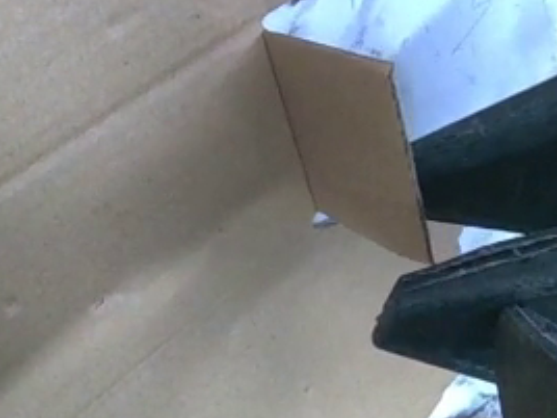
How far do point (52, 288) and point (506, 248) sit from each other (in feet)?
0.264

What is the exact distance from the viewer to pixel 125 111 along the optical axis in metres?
0.166

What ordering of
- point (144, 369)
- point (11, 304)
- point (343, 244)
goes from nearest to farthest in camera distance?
1. point (11, 304)
2. point (144, 369)
3. point (343, 244)

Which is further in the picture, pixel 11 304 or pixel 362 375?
pixel 362 375

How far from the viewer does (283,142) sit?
19.5 centimetres

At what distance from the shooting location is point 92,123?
6.35 inches

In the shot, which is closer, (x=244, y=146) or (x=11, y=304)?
(x=11, y=304)

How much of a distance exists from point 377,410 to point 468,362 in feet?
0.290

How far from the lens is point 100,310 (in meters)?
0.172

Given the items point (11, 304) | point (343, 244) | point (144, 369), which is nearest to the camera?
point (11, 304)

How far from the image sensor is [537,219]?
0.603 feet

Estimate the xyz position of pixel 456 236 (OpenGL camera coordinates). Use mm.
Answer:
(44, -7, -225)

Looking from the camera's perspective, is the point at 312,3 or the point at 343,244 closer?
the point at 312,3

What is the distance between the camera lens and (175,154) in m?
0.176

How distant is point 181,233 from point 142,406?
0.120ft

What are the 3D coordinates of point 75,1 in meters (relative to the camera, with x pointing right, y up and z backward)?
(-0.035, 0.035, -0.154)

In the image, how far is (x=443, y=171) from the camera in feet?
0.578

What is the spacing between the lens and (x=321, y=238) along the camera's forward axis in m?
0.211

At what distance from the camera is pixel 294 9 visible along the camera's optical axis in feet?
0.618

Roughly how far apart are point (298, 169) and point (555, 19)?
0.106 m

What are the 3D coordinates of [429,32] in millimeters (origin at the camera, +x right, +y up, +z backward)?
(37, 43, -221)

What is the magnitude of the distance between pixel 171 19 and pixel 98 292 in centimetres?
5.3

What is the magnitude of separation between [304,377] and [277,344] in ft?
0.050
